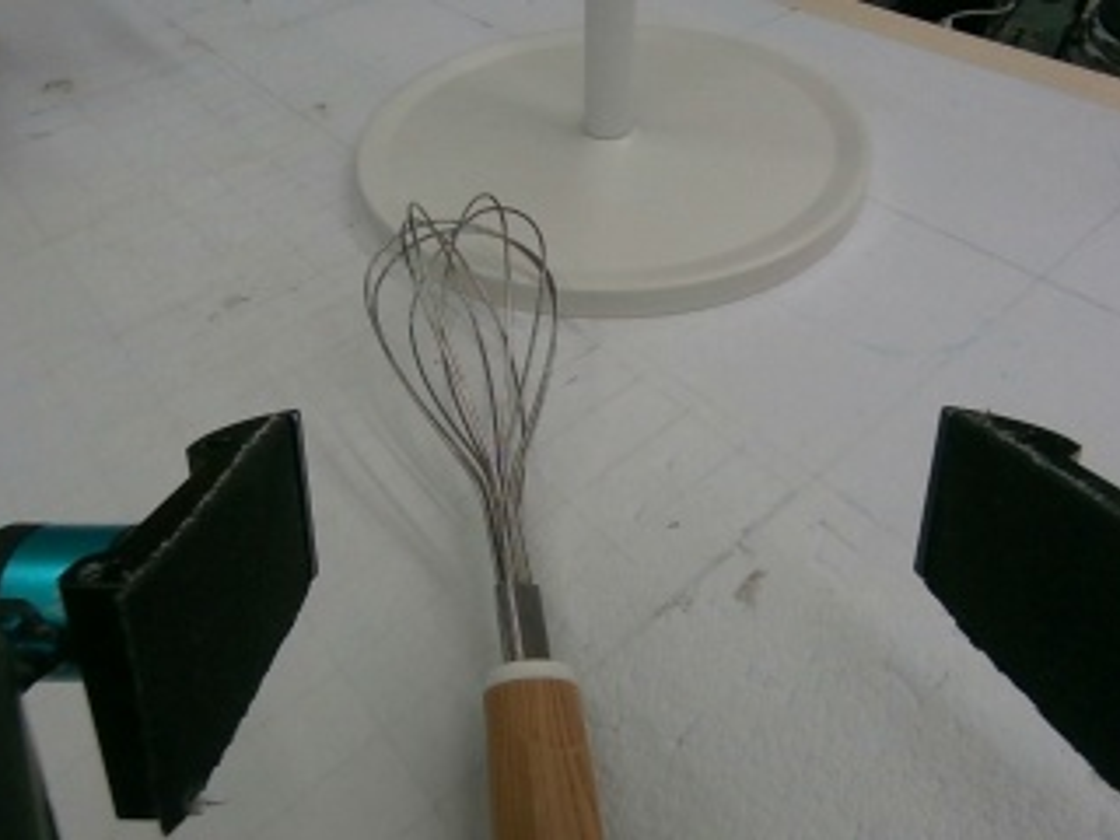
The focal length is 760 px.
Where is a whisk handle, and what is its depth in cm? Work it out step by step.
Position in the image: (544, 778)
Opposite edges: (487, 755), (585, 748)
Size in the image = sqrt((585 - 487)^2 + (755 - 748)^2) = 98 px
Actual size: about 1.9 cm
Distance = focal length * actual size / size in the image = 760 * 1.9 / 98 = 14.7 cm
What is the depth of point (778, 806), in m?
0.146
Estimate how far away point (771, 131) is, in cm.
29.9
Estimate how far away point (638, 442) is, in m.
0.212
